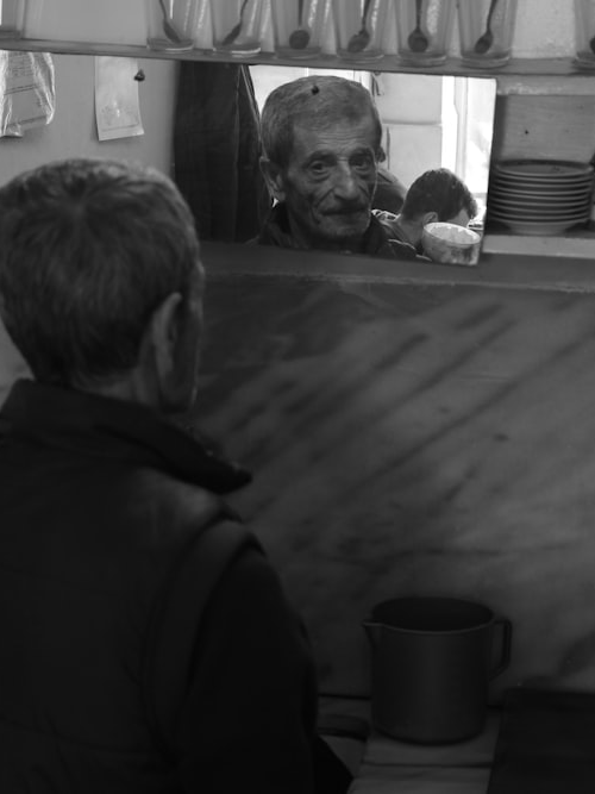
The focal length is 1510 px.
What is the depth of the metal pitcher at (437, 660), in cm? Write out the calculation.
Endpoints: (437, 596), (437, 744)
True size ~ 21.6 cm
Size in pixels = 744 - 596 = 148 px
Depth = focal length * true size / size in pixels = 1510 * 21.6 / 148 = 220.4 cm
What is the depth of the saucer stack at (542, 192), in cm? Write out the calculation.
Endpoints: (487, 196), (592, 196)
True size ~ 14.6 cm
Size in pixels = 592 - 487 = 105 px
Depth = focal length * true size / size in pixels = 1510 * 14.6 / 105 = 210.0 cm
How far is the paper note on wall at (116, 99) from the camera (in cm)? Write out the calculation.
Endpoints: (113, 57), (119, 139)
True size ~ 11.9 cm
Size in pixels = sqrt((119 - 113)**2 + (139 - 57)**2) = 82 px
Depth = focal length * true size / size in pixels = 1510 * 11.9 / 82 = 219.1 cm
